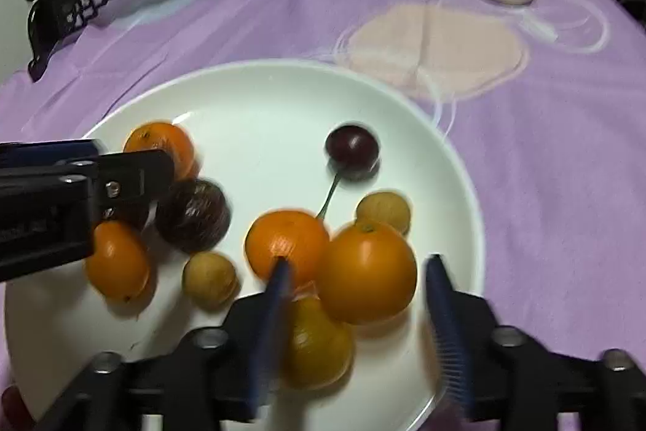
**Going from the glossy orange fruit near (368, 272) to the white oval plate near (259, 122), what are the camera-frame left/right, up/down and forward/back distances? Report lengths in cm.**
left: 6.8 cm / up: 6.1 cm / forward: 13.0 cm

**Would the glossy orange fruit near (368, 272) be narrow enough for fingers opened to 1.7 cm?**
nope

